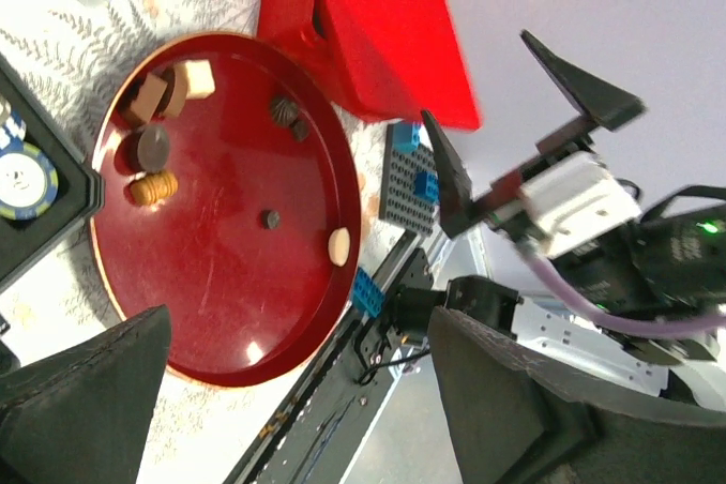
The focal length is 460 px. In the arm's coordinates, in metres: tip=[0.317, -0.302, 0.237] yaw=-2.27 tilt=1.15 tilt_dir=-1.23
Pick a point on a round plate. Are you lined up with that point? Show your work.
Round plate: at (247, 283)
Going straight down, the gripper lands at: (42, 296)
Error right in the picture: about 0.172 m
Error up in the picture: about 0.008 m
Picture right, in the arm's axes = (cos(yaw), sin(yaw)) = (cos(-2.27), sin(-2.27)) = (-0.644, -0.765)
Picture up, in the arm's axes = (-sin(yaw), cos(yaw)) = (0.765, -0.644)
Move = error right * picture right + error up * picture up = 0.172 * (-0.644, -0.765) + 0.008 * (0.765, -0.644) = (-0.105, -0.137) m
New position = tip + move = (0.317, -0.302) + (-0.105, -0.137) = (0.212, -0.439) m
Length of the move = sqrt((-0.105)^2 + (-0.137)^2) = 0.173 m
Lined up (within 0.02 m)? 0.173 >= 0.02, so no
